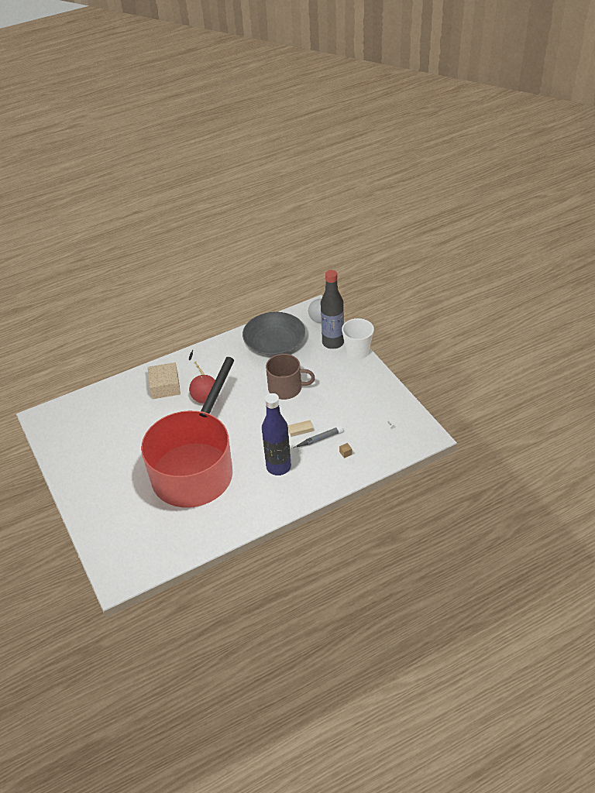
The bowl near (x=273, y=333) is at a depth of 2.4 m.
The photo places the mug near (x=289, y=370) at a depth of 2.3 m.
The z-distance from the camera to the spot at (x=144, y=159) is 4.5 m.
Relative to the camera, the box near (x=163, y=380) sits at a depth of 2.2 m.
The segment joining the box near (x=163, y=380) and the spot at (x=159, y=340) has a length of 1.3 m.
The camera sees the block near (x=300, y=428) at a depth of 2.1 m.
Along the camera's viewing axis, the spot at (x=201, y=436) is 2.1 m out.
